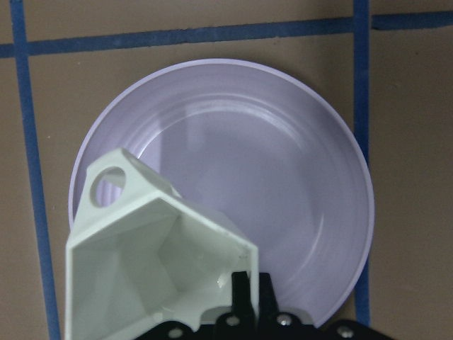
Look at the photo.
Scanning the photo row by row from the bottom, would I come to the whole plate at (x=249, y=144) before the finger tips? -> no
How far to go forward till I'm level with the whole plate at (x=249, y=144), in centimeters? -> around 7.1 centimeters
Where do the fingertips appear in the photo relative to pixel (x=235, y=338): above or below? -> above
